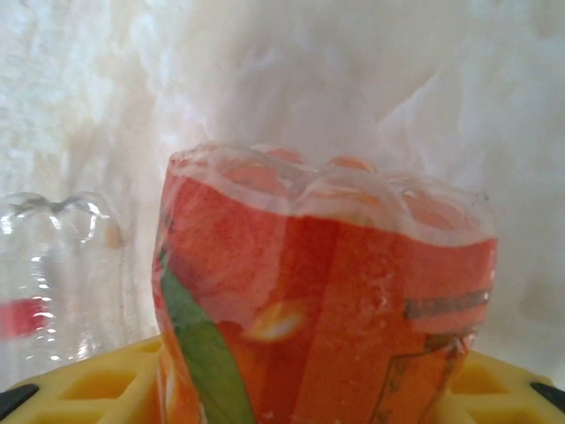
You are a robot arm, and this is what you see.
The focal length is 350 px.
Depth estimate for the bottle at pixel <327, 291>, please. Answer in mm. 51 millimetres
how much further back is pixel <205, 34> compared to pixel <459, 97>
Answer in mm. 53 millimetres
How far off is the bottle at pixel <327, 291> from pixel <238, 18>, in mm? 133 millimetres
Find the distance between pixel <238, 18> and the camera. Answer in mm. 143 millimetres
Kindly provide the distance between pixel <267, 133> and pixel <529, 206>. Answer in mm. 90 millimetres
Pixel <506, 18> and pixel <361, 333>: which is further from the camera? pixel <506, 18>
So how far away from us is pixel <529, 206> in this picture, in mm? 92 millimetres
I'm checking: pixel <267, 133> further than 70 millimetres from the camera? (yes/no) yes
